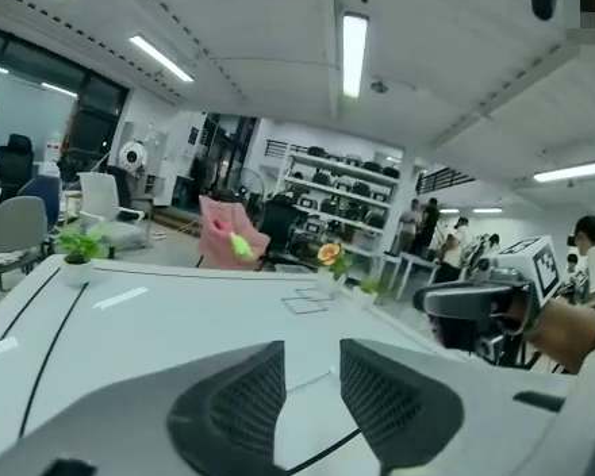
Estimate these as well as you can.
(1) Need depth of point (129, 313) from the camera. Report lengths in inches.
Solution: About 10.5 in.
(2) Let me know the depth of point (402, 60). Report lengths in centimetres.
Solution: About 169.4 cm.
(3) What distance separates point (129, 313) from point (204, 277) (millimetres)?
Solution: About 215 mm.
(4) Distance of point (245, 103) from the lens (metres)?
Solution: About 3.867 m.
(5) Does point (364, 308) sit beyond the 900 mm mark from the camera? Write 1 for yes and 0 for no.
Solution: 0
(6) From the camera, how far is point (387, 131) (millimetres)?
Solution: About 3402 mm.
